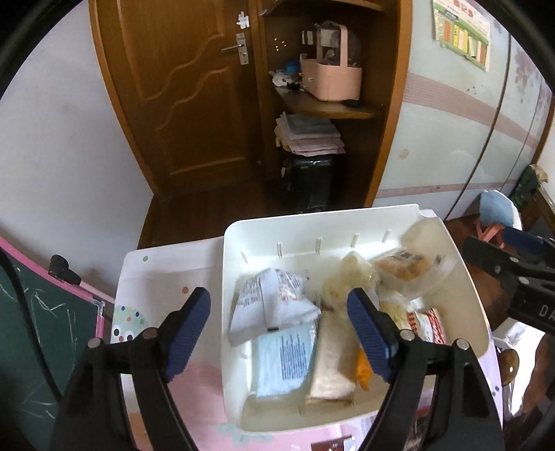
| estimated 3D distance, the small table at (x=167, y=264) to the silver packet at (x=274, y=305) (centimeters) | 23.3 |
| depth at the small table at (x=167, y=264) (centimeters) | 33.6 |
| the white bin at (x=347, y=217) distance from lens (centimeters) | 27.6 |
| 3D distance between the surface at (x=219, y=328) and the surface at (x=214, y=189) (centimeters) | 130.4 |
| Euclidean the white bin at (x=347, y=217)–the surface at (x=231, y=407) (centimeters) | 26.2 |
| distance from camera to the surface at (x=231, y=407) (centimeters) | 14.4 |
